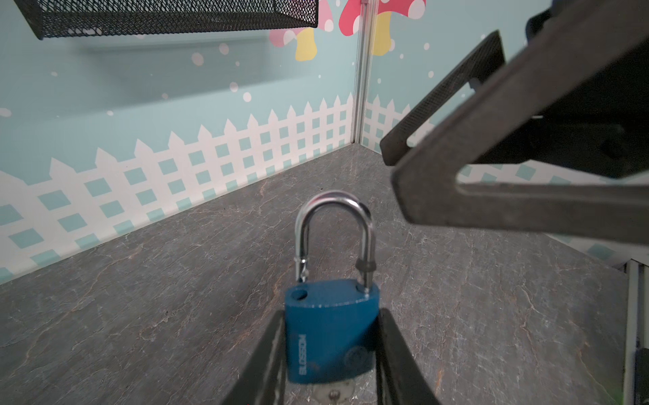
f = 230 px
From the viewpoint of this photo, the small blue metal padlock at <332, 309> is 0.083 meters away.
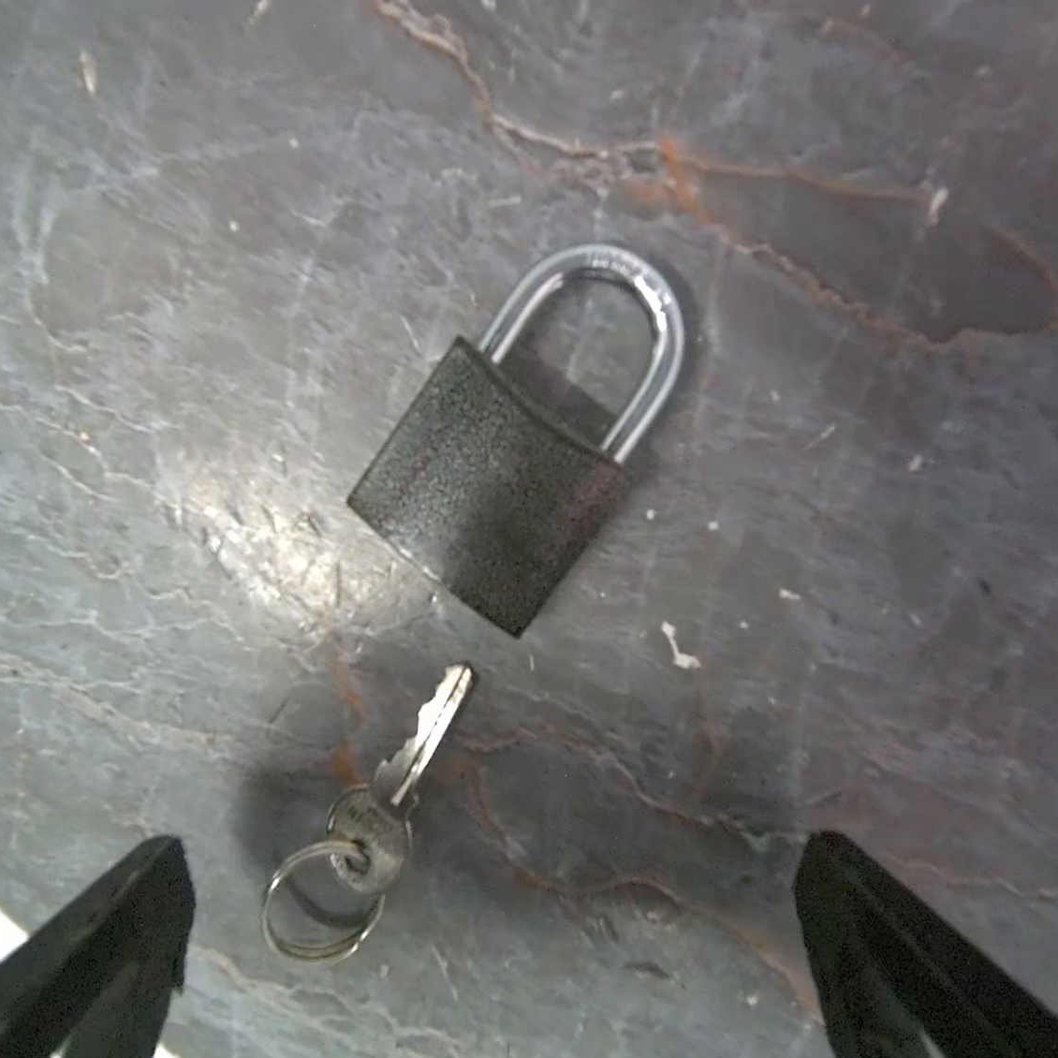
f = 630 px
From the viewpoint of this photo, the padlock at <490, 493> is 0.088 meters away.
